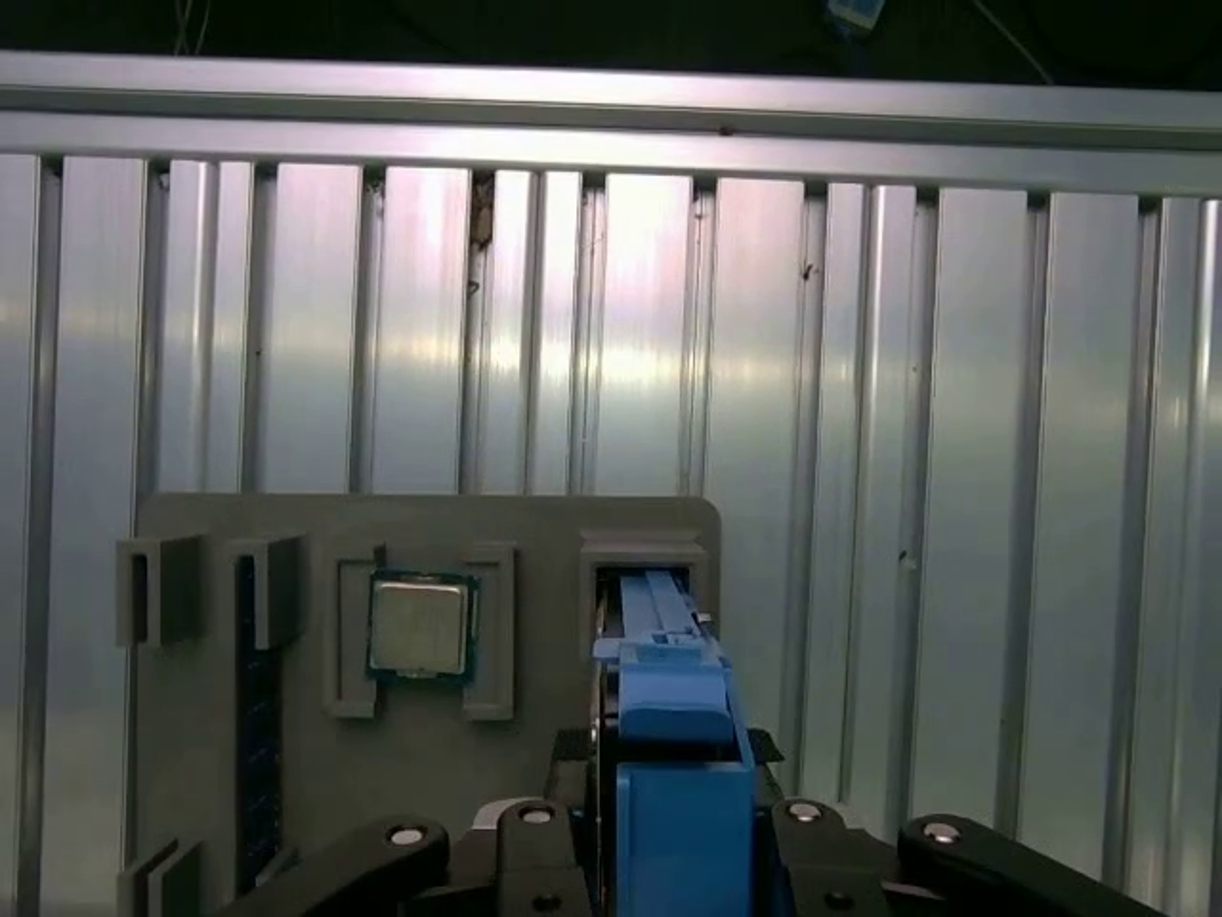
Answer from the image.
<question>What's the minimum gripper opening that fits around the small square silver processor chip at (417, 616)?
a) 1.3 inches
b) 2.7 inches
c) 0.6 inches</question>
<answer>a)</answer>
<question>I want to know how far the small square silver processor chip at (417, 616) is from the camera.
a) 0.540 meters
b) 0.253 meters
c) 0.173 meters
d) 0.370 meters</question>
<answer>b)</answer>
